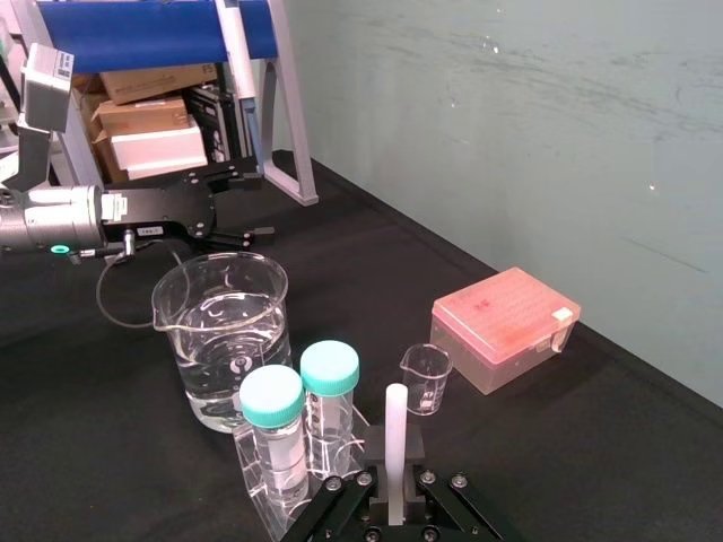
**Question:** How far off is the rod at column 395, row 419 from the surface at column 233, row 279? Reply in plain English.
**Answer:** The actual distance between the surface at column 233, row 279 and the rod at column 395, row 419 is close to 252 mm.

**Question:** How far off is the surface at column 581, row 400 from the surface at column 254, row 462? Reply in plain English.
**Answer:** The actual distance between the surface at column 254, row 462 and the surface at column 581, row 400 is close to 285 mm.

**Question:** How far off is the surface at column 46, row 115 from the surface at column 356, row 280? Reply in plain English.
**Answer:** The actual distance between the surface at column 356, row 280 and the surface at column 46, row 115 is close to 335 mm.

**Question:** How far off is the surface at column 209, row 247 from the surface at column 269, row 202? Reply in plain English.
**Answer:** The actual distance between the surface at column 269, row 202 and the surface at column 209, row 247 is close to 300 mm.

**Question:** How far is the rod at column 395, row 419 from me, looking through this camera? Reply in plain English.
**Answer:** The rod at column 395, row 419 lies at roughly 149 mm from the camera.

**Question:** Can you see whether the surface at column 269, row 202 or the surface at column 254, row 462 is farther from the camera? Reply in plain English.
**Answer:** Depth comparison of the surface at column 269, row 202 and the surface at column 254, row 462: the farther is the surface at column 269, row 202.

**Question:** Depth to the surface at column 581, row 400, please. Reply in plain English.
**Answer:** The depth at the surface at column 581, row 400 is 395 mm.

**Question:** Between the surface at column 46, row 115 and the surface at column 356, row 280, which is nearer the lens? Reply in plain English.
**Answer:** Looking at the surface at column 356, row 280 and the surface at column 46, row 115, what sits nearer the lens is the surface at column 46, row 115.

